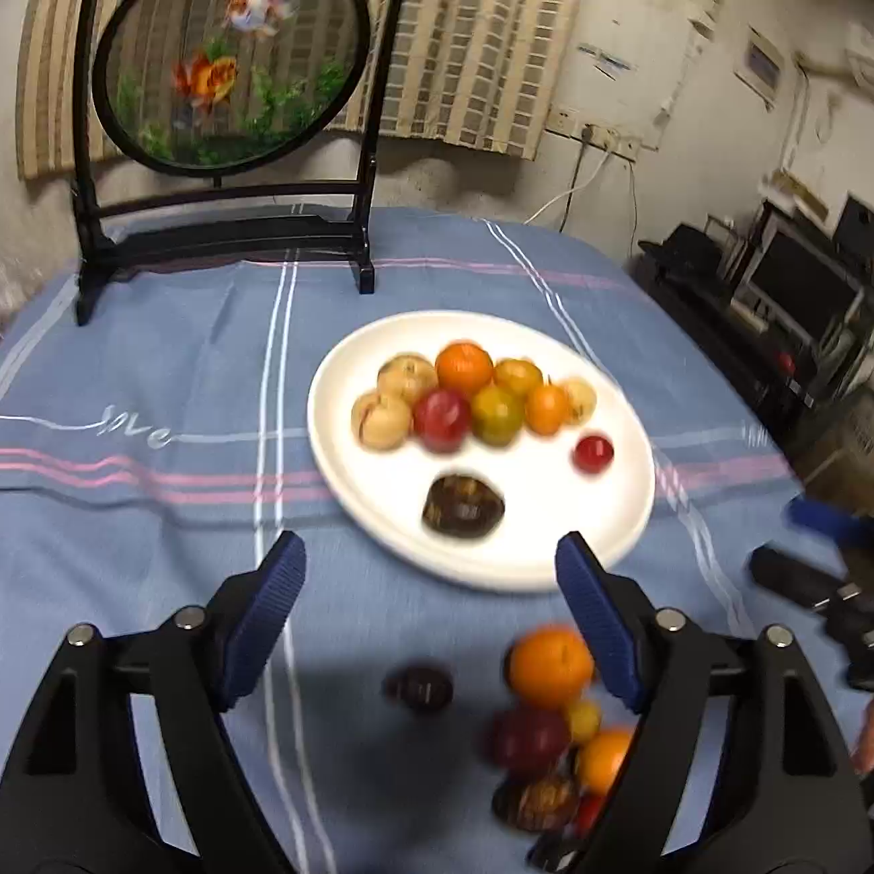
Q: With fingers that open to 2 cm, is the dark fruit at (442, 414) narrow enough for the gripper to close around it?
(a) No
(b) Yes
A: a
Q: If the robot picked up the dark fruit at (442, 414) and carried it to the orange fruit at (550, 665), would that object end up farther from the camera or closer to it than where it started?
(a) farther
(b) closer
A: b
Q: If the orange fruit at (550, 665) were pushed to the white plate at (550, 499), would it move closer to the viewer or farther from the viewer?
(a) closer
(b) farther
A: b
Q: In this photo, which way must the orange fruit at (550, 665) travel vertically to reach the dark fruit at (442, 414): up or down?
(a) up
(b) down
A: a
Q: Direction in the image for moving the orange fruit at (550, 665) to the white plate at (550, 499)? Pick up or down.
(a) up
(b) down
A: a
